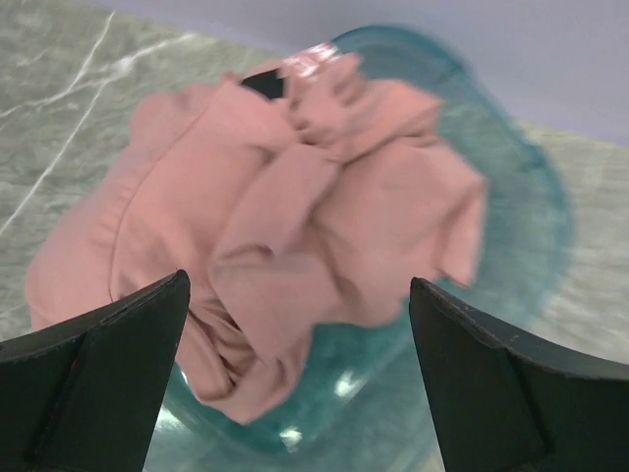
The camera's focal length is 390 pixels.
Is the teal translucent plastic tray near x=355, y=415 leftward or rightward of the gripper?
Right

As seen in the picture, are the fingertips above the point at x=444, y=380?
Yes

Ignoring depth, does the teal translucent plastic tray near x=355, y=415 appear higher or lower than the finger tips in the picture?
Lower

